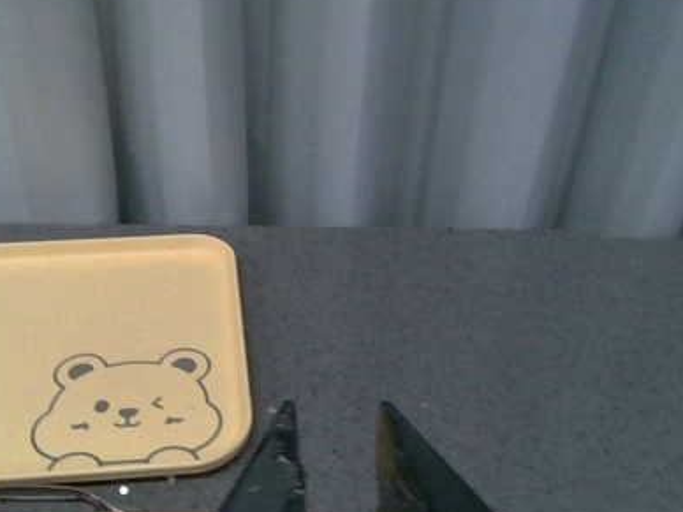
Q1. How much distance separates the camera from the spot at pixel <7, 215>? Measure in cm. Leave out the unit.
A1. 56.3

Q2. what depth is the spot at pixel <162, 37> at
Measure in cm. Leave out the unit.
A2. 50.8

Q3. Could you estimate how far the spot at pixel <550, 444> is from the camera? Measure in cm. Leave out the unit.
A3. 40.2

